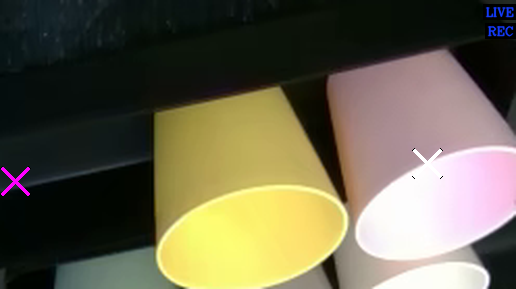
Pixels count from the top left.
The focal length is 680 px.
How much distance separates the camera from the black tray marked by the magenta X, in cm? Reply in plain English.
Looks like 34.3 centimetres.
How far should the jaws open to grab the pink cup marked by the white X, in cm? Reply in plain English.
I'd say 6.7 centimetres.
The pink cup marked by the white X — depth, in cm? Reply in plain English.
Somewhere near 24.5 centimetres.
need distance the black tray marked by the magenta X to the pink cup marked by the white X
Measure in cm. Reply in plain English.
roughly 20.7 centimetres
